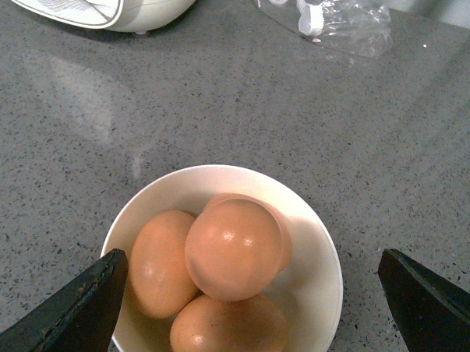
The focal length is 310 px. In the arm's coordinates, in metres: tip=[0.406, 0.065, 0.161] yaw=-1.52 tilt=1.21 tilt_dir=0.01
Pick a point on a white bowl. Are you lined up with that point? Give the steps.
White bowl: pixel (318, 255)
Going straight down, the gripper lands at: (231, 296)
Error right in the picture ≈ 0.050 m
Error up in the picture ≈ 0.031 m
Picture right, in the arm's axes = (cos(yaw), sin(yaw)) = (cos(-1.52), sin(-1.52)) = (0.051, -0.999)
Picture up, in the arm's axes = (-sin(yaw), cos(yaw)) = (0.999, 0.051)
Move = error right * picture right + error up * picture up = 0.050 * (0.051, -0.999) + 0.031 * (0.999, 0.051) = (0.034, -0.048) m
Target = tip + move = (0.406, 0.065) + (0.034, -0.048) = (0.440, 0.017) m
Distance to move = sqrt(0.034^2 + (-0.048)^2) = 0.059 m
Lined up (within 0.02 m)? 0.059 >= 0.02, so no
